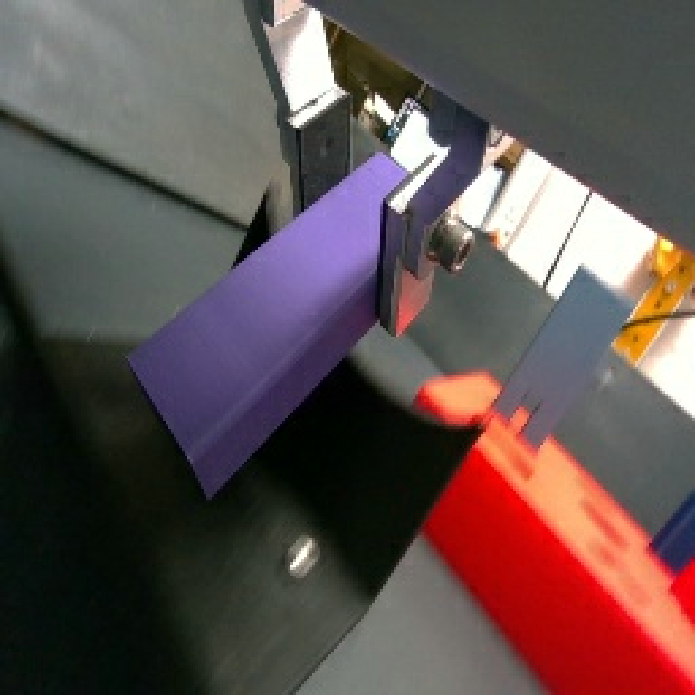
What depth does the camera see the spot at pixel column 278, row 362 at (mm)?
The spot at pixel column 278, row 362 sits about 114 mm away.
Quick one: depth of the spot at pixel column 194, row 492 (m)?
Somewhere near 0.140 m.
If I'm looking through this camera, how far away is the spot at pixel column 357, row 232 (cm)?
13.5 cm or so.
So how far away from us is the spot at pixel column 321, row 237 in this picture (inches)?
5.3 in, roughly.
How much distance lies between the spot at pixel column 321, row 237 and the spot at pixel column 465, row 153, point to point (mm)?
Straight line: 50 mm.
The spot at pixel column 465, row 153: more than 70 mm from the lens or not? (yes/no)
yes
